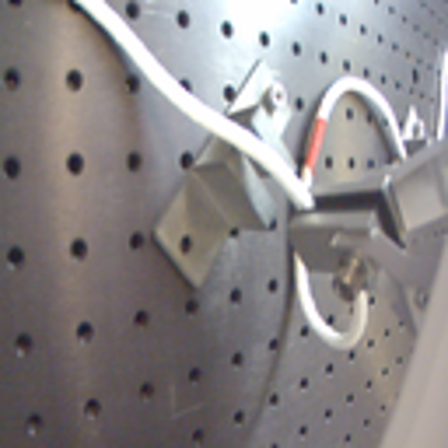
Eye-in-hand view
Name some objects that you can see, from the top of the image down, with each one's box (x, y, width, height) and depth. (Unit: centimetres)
1. gray metal bracket: [154, 63, 140, 224], 15.1 cm
2. gray metal bracket: [402, 105, 28, 49], 28.3 cm

